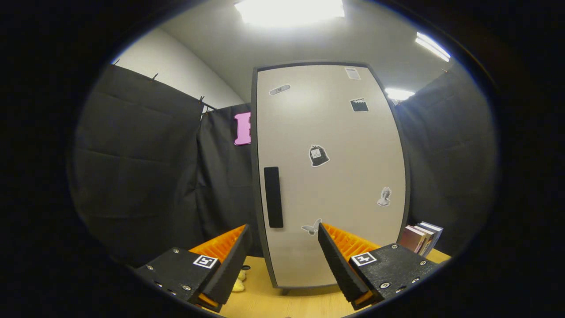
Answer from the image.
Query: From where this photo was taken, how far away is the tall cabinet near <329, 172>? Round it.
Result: about 28 cm
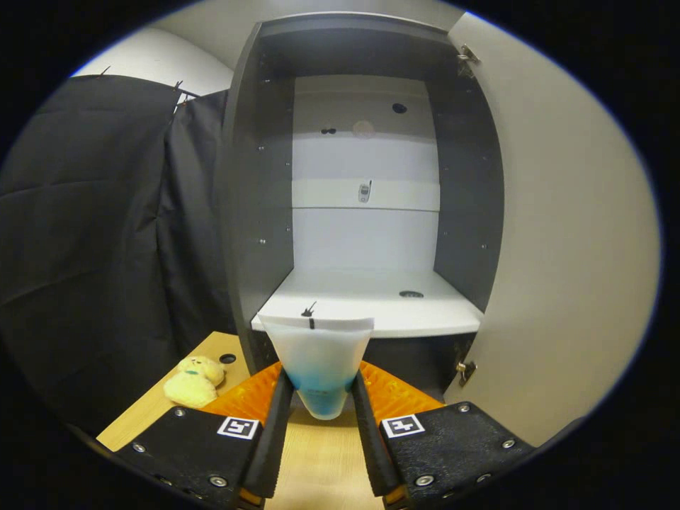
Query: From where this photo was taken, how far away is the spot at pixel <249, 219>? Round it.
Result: about 30 cm
